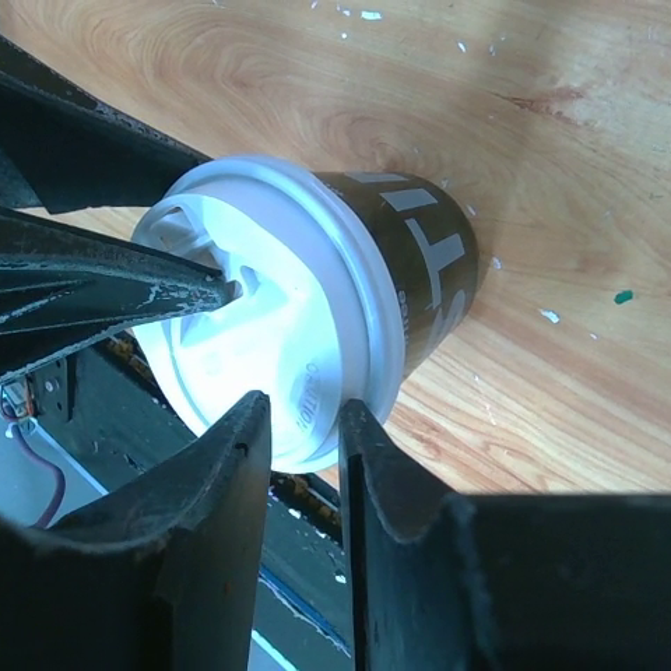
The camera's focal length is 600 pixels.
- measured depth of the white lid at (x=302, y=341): 14.7 cm
